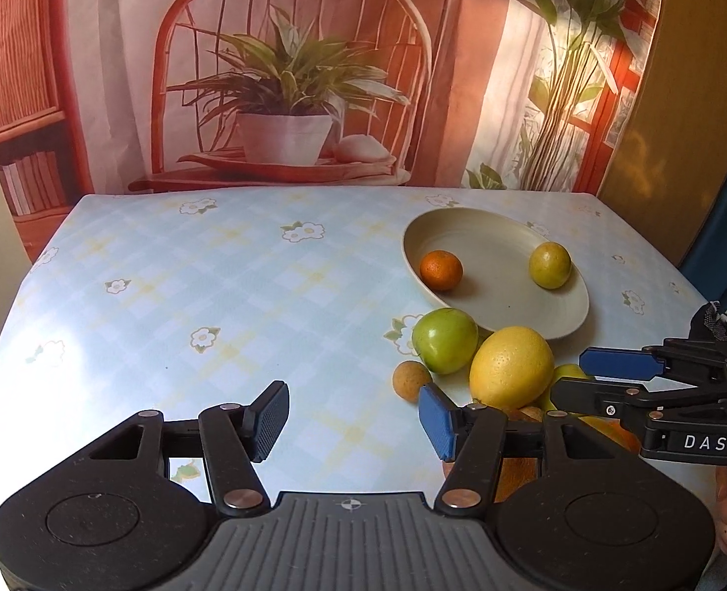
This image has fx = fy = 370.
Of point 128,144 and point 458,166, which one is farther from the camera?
point 458,166

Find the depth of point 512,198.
~0.525 meters

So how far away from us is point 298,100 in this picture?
~0.473 meters

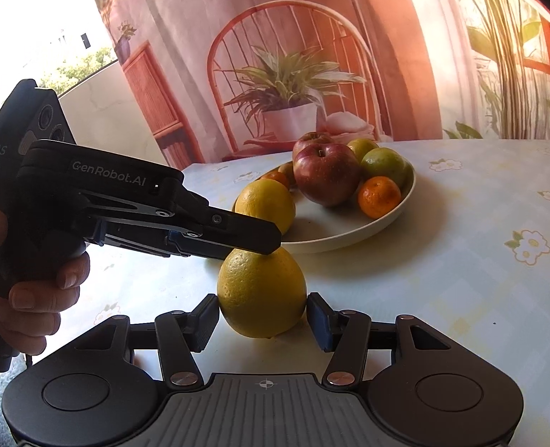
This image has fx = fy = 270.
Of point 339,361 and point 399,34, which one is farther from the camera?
point 399,34

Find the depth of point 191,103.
~0.667 meters

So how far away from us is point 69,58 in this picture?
~3.866 meters

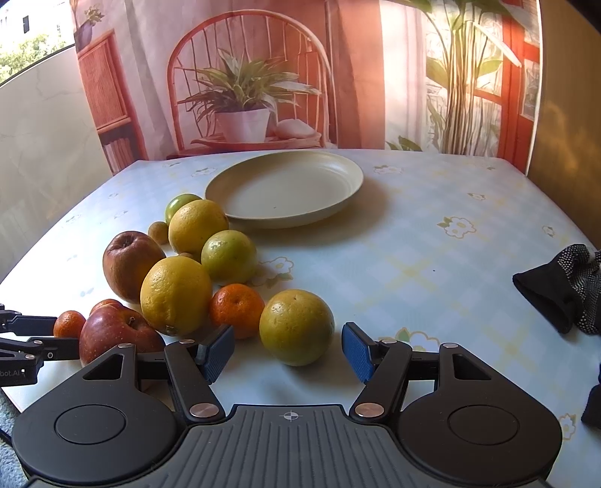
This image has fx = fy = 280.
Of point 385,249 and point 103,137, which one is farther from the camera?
point 103,137

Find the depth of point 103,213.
~0.406 meters

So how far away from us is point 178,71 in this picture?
~0.528 meters

